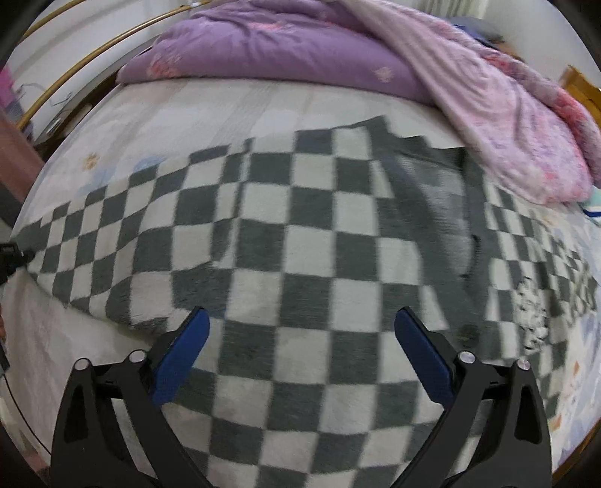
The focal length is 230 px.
Question: how far between pixel x=489, y=308 and pixel x=478, y=146
Measure in millimetres. Leave out the unit.
Answer: 320

Question: What's the z-distance of pixel x=405, y=386 from the camera in millimetres? Leave out the unit.
Answer: 170

Question: Taking depth into account, what's the distance between pixel x=295, y=225 and pixel x=408, y=420 in millimetres? Leave out the unit.
Answer: 231

Question: Which has the larger depth value, pixel x=471, y=118 or pixel x=489, y=308?
Answer: pixel x=471, y=118

Question: Estimate, in the real 3D scene, the distance from pixel x=405, y=386 to pixel x=213, y=97. Measure in millimetres. Leave out the unit.
Answer: 513

Question: Next: depth of pixel x=478, y=146 minus depth of pixel x=295, y=225. Measure in millimetres. Leave out the unit.
Answer: 87

Question: If I'm looking through this camera, how far away is pixel x=213, y=97 in millimetres? Leave out the unit.
Answer: 346

Question: Is the gap between the camera and pixel x=408, y=420 smaller than 300 millimeters? Reply YES or NO.
Answer: YES

